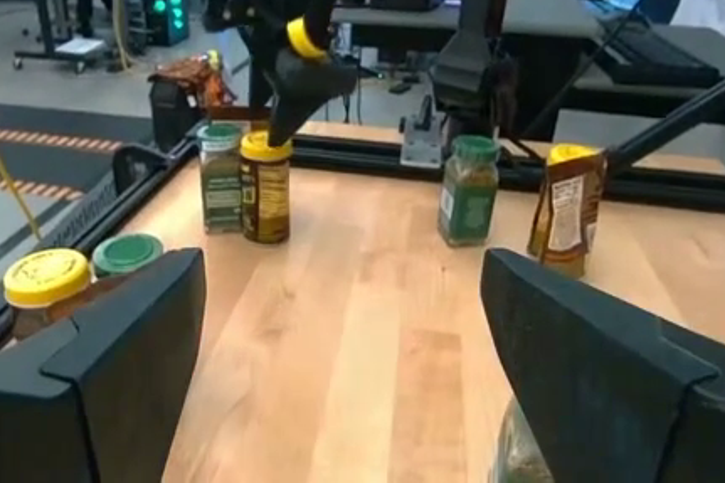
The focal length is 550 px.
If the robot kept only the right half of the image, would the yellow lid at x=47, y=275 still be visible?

no

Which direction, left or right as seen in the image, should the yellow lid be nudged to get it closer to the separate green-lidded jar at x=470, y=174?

right

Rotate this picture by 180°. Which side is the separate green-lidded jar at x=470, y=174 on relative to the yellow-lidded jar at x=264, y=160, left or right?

left

